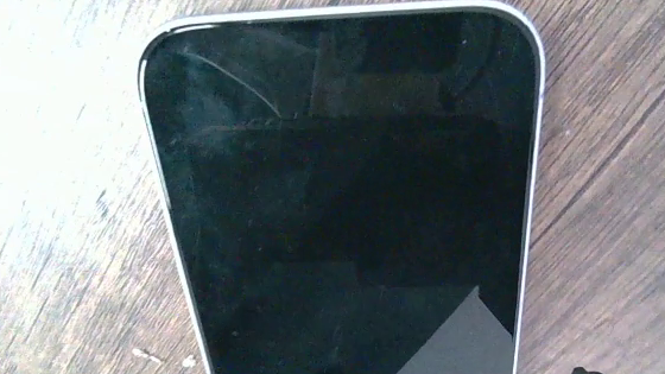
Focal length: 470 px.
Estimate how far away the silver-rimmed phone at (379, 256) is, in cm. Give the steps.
True size ≈ 7.1 cm
Endpoints: (176, 256), (527, 256)
Size in pixels = 527 - 176 = 351 px
Distance from the camera = focal length × true size / size in pixels = 470 × 7.1 / 351 = 9.5 cm
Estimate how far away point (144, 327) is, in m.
0.113
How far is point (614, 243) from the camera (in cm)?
10.2
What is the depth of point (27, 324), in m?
0.113
